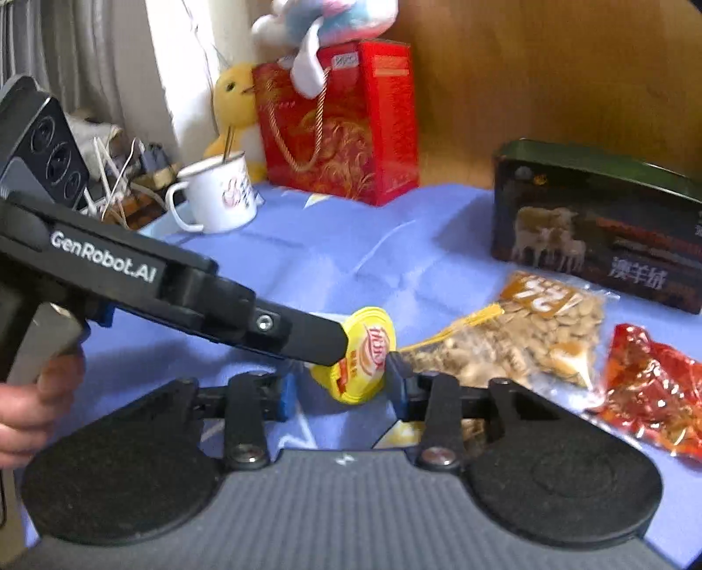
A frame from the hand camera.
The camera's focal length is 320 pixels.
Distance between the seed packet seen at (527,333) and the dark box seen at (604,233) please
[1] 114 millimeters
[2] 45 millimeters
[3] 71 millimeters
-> [1] 114 millimeters
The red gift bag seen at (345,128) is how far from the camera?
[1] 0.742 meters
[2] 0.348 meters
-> [2] 0.348 meters
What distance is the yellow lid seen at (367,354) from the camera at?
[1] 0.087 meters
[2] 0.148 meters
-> [2] 0.148 meters
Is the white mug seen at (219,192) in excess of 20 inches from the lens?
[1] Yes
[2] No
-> [2] No
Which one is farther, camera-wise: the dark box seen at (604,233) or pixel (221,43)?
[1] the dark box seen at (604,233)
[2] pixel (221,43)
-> [2] pixel (221,43)
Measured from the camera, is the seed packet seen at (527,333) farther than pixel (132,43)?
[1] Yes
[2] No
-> [2] No
